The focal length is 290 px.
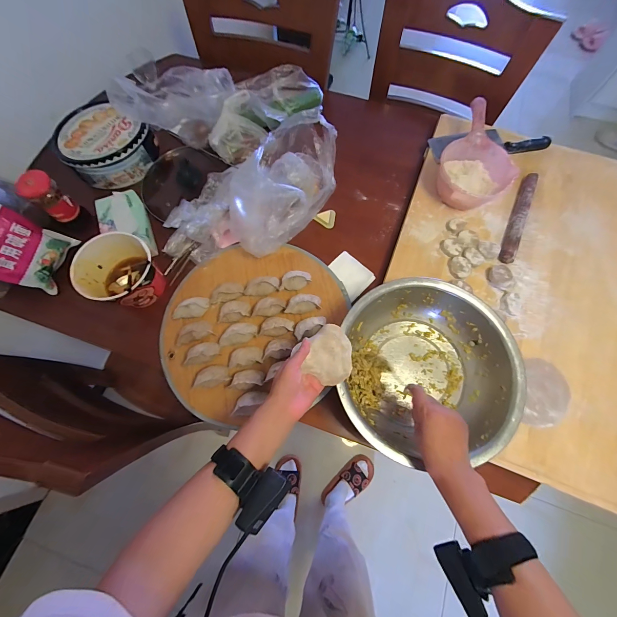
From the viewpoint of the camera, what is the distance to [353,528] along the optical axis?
1.194 meters

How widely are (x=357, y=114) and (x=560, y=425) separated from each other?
0.975m

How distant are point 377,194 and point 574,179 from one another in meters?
0.459

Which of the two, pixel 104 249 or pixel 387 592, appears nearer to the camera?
pixel 104 249

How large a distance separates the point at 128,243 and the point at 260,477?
0.556m

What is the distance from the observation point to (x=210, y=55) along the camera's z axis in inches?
36.01

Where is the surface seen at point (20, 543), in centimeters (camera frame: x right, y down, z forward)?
(-101.3, 82.7, 102.6)

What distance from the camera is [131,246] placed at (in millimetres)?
645

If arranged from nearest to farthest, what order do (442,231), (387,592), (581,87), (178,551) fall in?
(178,551), (442,231), (387,592), (581,87)

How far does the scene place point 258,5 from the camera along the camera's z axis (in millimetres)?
818

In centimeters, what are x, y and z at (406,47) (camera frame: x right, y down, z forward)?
(28.7, -76.5, 85.5)

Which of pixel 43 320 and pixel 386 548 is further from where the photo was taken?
pixel 386 548

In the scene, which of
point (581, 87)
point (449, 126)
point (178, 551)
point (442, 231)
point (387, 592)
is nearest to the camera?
point (178, 551)

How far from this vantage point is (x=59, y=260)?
25.27 inches

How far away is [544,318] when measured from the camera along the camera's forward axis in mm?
576

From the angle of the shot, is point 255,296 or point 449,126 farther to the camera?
point 449,126

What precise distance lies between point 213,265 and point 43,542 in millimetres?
1279

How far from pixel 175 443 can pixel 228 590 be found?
98.7 cm

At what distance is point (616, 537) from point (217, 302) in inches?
68.07

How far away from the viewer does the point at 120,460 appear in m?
0.444

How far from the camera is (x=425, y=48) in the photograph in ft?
2.776

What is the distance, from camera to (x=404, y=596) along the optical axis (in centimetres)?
107.0

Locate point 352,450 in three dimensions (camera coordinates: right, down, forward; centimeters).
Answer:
(18.4, 59.8, 122.7)
